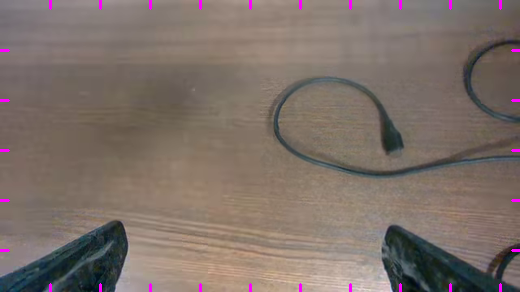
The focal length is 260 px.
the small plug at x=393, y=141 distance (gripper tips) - 311 millimeters
